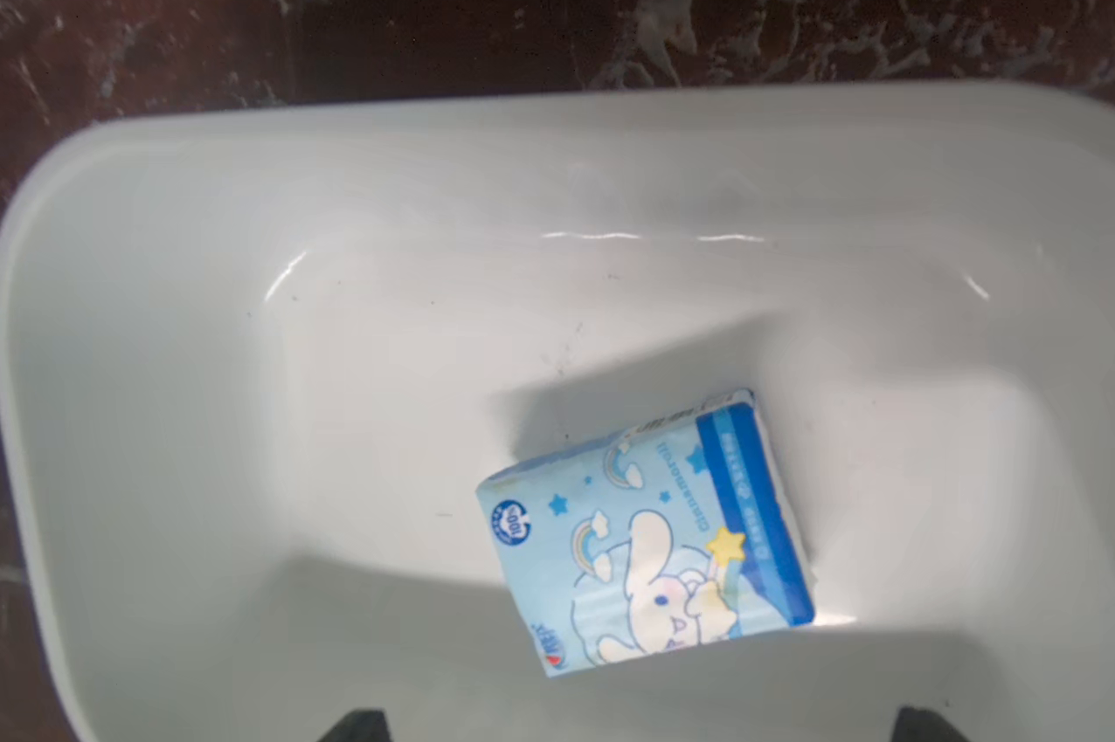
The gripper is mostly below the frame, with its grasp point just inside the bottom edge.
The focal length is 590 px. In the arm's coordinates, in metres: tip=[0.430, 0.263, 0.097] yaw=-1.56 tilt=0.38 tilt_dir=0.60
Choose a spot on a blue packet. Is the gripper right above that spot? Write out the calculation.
Blue packet: pixel (647, 532)
Going straight down, the gripper lands at: (684, 601)
Error right in the picture: about -0.009 m
Error up in the picture: about 0.016 m
Picture right, in the arm's axes = (cos(yaw), sin(yaw)) = (cos(-1.56), sin(-1.56)) = (0.011, -1.000)
Picture up, in the arm's axes = (-sin(yaw), cos(yaw)) = (1.000, 0.011)
Move = error right * picture right + error up * picture up = -0.009 * (0.011, -1.000) + 0.016 * (1.000, 0.011) = (0.016, 0.009) m
Target = tip + move = (0.430, 0.263) + (0.016, 0.009) = (0.446, 0.272) m
Distance to move = sqrt(0.016^2 + 0.009^2) = 0.018 m
Lined up (within 0.02 m)? 0.018 < 0.02, so yes
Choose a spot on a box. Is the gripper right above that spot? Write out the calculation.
Box: pixel (176, 326)
Going straight down, the gripper lands at: (684, 601)
Error right in the picture: about -0.151 m
Error up in the picture: about 0.059 m
Picture right, in the arm's axes = (cos(yaw), sin(yaw)) = (cos(-1.56), sin(-1.56)) = (0.011, -1.000)
Picture up, in the arm's axes = (-sin(yaw), cos(yaw)) = (1.000, 0.011)
Move = error right * picture right + error up * picture up = -0.151 * (0.011, -1.000) + 0.059 * (1.000, 0.011) = (0.057, 0.152) m
Target = tip + move = (0.430, 0.263) + (0.057, 0.152) = (0.487, 0.415) m
Distance to move = sqrt(0.057^2 + 0.152^2) = 0.162 m
Lined up (within 0.02 m)? 0.162 >= 0.02, so no
